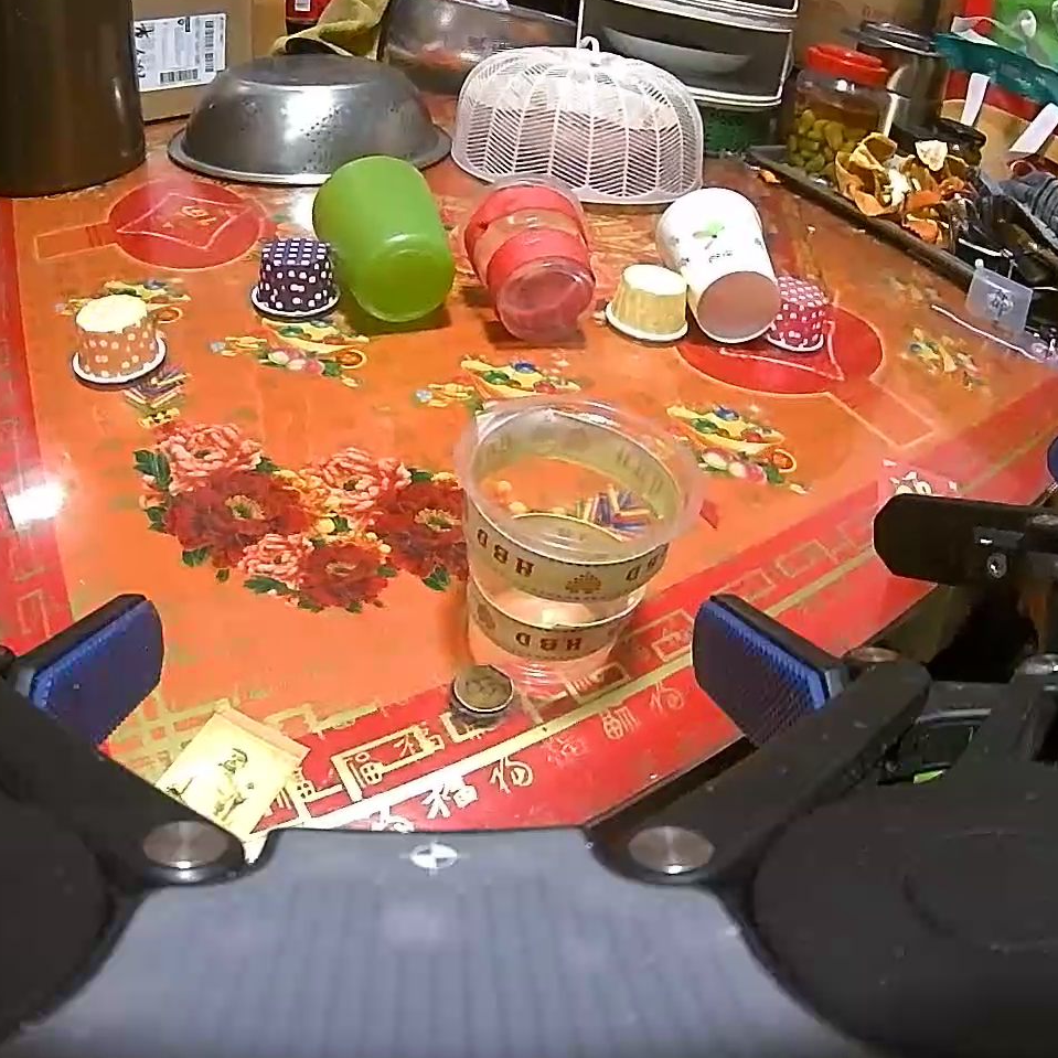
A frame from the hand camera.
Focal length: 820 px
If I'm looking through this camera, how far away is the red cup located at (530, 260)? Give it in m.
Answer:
0.414 m
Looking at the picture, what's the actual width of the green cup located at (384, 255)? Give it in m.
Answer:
0.062 m
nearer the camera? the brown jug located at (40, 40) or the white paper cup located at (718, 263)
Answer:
The white paper cup
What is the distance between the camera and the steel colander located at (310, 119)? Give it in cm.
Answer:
63.7 cm
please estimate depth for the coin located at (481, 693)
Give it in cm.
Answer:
25.9 cm
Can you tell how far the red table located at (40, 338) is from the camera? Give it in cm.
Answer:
42.7 cm
